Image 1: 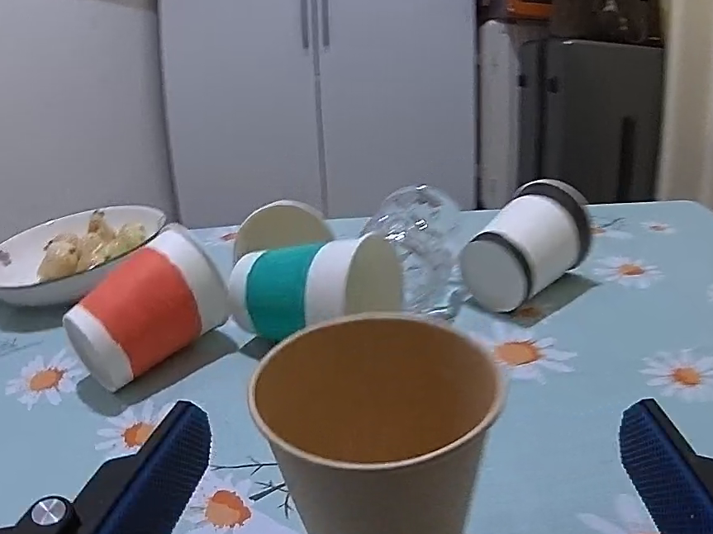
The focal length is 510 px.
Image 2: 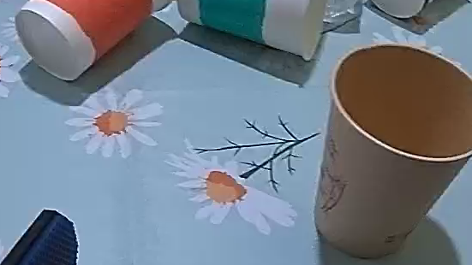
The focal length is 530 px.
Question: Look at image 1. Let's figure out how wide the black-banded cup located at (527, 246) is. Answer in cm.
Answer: About 6.3 cm across.

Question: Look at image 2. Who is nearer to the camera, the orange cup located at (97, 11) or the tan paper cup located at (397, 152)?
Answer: The tan paper cup sits closer.

